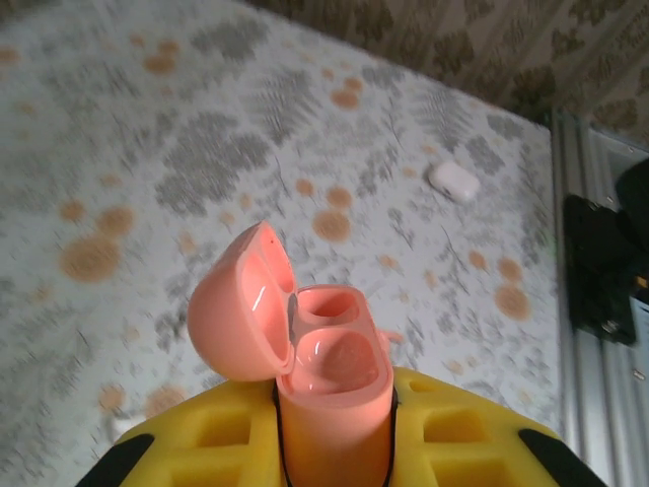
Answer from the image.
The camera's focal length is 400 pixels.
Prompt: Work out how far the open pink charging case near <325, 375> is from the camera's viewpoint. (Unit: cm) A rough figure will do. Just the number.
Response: 8

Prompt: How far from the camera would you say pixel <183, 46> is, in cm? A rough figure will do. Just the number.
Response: 52

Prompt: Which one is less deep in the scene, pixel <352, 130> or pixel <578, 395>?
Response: pixel <578, 395>

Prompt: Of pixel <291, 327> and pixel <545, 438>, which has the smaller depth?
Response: pixel <545, 438>

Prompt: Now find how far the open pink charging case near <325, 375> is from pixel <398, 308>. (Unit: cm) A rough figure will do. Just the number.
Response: 30

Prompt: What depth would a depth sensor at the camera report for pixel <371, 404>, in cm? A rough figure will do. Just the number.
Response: 6

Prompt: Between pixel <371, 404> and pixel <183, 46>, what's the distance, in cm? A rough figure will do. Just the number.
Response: 57

